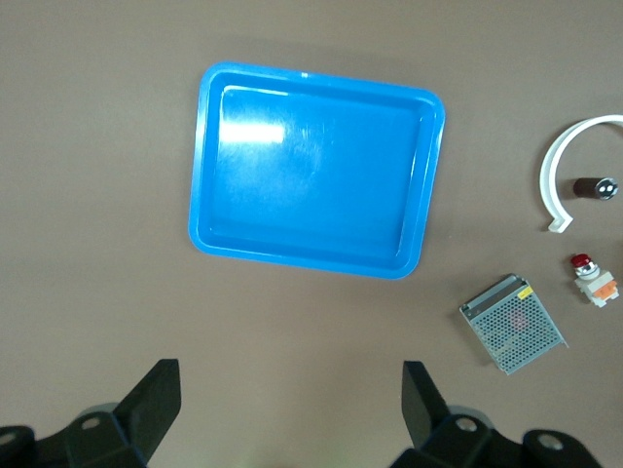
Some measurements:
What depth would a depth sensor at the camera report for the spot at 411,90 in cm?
50.1 cm
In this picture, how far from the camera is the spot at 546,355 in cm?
60.1 cm
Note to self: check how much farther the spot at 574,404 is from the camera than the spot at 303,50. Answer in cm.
9.3 cm
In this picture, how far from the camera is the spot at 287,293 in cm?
58.4 cm
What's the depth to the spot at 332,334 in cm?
59.6 cm
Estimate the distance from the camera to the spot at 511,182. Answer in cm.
55.3 cm
